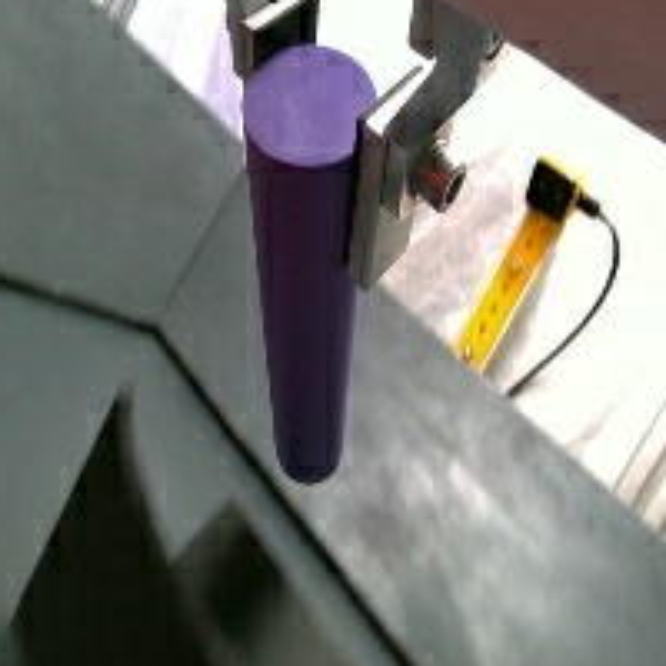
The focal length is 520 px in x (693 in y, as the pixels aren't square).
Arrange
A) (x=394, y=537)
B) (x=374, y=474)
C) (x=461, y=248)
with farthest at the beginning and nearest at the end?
(x=461, y=248), (x=374, y=474), (x=394, y=537)

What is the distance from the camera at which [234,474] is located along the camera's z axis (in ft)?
1.263

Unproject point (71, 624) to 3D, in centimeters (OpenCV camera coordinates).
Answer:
(-8.6, 7.2, 16.6)

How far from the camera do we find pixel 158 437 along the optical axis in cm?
34.3

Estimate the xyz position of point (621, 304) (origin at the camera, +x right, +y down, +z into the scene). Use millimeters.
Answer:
(282, -21, 534)

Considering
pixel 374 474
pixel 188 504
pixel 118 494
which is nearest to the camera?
pixel 118 494

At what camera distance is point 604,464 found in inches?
20.62

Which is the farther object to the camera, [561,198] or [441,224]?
[441,224]

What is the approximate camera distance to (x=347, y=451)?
1.367ft

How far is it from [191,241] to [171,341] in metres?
0.097

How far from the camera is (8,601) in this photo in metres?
0.179

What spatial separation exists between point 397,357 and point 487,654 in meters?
0.195

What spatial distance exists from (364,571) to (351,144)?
0.295 m

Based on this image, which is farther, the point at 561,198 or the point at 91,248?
the point at 561,198

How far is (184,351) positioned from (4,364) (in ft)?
0.599

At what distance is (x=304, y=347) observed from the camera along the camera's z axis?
15.8 cm

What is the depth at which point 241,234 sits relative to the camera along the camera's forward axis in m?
0.550

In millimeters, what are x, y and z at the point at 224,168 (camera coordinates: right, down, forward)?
(-124, -142, 585)

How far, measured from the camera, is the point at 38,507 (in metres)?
0.221

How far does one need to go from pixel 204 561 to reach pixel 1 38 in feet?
1.025

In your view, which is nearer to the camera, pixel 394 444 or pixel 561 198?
pixel 394 444

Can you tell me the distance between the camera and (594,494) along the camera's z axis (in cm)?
42.5

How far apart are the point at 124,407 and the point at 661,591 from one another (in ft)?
1.277
